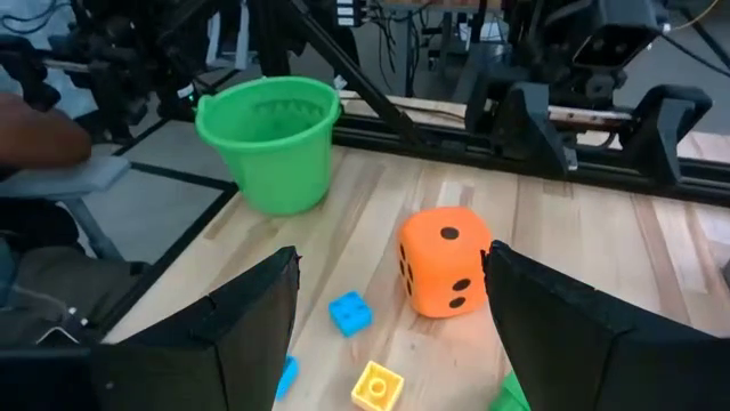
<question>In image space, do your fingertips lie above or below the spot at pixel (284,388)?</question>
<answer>above</answer>
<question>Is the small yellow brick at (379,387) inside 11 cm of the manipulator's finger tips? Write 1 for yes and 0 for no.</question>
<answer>0</answer>
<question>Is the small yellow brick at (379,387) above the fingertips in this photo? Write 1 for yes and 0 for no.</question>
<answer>0</answer>
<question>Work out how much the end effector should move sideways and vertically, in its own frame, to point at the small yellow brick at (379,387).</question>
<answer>0.3 cm to the right and 19.1 cm down</answer>
